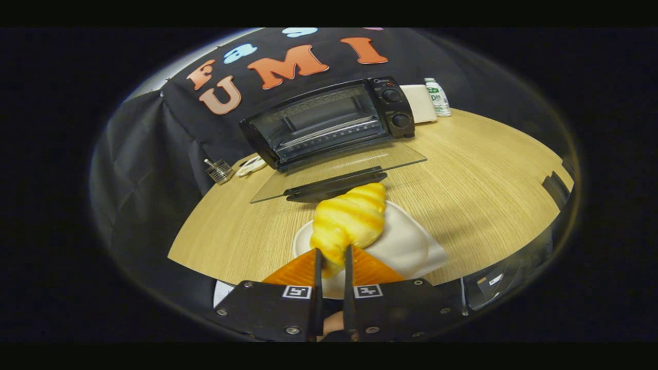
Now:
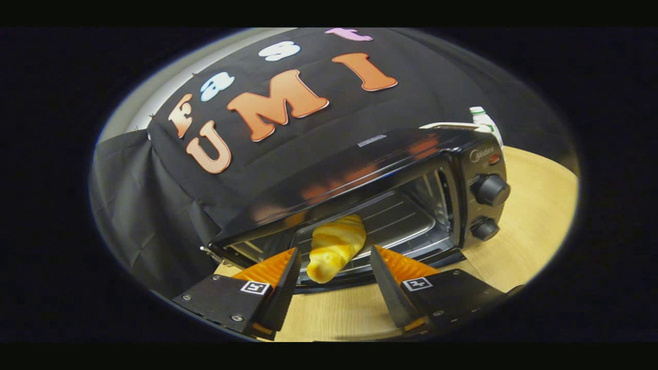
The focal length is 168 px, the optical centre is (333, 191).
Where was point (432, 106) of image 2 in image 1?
[413, 82]
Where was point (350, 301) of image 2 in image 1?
[322, 173]
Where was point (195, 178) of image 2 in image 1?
[199, 121]
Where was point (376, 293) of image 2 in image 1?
[338, 168]
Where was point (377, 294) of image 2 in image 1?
[338, 168]
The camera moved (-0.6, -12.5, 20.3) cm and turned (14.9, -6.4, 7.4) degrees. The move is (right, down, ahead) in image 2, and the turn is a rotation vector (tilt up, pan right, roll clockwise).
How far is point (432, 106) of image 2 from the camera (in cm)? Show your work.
Match in image 1: (413, 82)
Lens distortion: too large to triangulate
Depth ~ 56.9 cm
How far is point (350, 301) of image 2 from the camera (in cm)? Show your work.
Match in image 1: (322, 173)
Lens distortion: too large to triangulate
Depth ~ 19.1 cm
